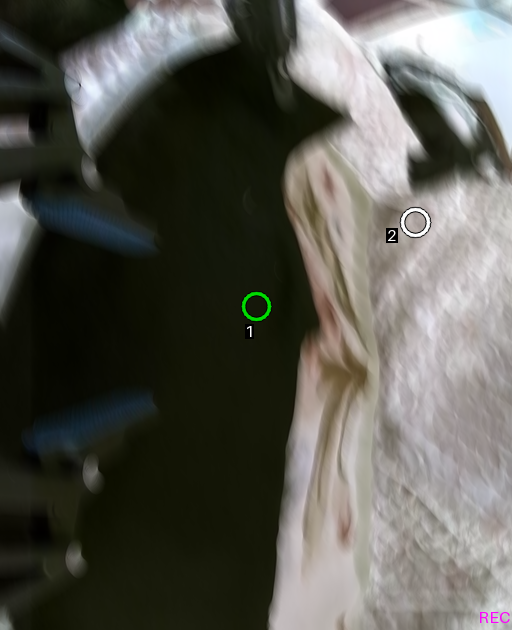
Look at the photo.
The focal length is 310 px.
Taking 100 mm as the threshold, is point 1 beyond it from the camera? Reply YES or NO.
YES

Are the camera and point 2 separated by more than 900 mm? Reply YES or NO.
NO

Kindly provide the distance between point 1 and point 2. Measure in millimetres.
499

